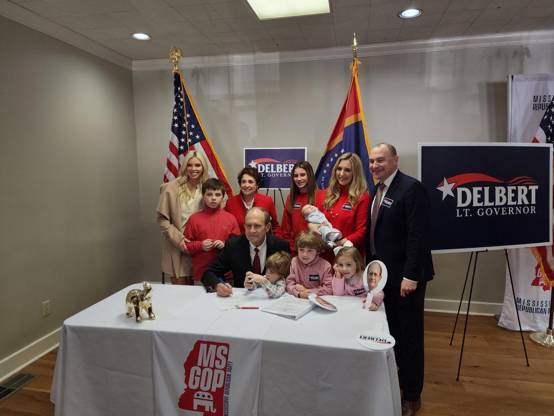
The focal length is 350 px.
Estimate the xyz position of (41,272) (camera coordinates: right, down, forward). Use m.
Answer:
(-2.05, 0.56, 3.06)

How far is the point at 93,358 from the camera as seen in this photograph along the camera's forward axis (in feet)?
5.74

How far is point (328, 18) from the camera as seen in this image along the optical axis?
3.03 metres

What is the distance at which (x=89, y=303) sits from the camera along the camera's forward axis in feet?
12.0

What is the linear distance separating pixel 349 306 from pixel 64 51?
3.41 metres

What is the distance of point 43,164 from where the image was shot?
3078 mm

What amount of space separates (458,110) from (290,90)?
180cm

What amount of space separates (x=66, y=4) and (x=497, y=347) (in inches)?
179

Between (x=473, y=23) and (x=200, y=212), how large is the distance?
2.99m

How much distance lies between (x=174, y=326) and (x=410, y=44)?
139 inches

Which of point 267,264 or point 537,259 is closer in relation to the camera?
point 267,264

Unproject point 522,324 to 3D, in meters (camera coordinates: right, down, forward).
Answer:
(2.36, 1.11, 3.37)

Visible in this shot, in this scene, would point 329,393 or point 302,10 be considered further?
point 302,10

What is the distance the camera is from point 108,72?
390cm

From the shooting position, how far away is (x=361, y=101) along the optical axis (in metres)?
3.63

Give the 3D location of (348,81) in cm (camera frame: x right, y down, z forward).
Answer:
(79, -140, 389)

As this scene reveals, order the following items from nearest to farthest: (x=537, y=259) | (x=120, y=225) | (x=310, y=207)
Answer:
1. (x=310, y=207)
2. (x=537, y=259)
3. (x=120, y=225)

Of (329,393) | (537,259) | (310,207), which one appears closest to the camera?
(329,393)

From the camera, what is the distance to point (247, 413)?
162cm

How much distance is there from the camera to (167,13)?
2.90 m

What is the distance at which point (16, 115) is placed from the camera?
2.82 metres

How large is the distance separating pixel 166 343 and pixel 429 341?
250 centimetres

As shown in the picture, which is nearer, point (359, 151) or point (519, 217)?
point (519, 217)
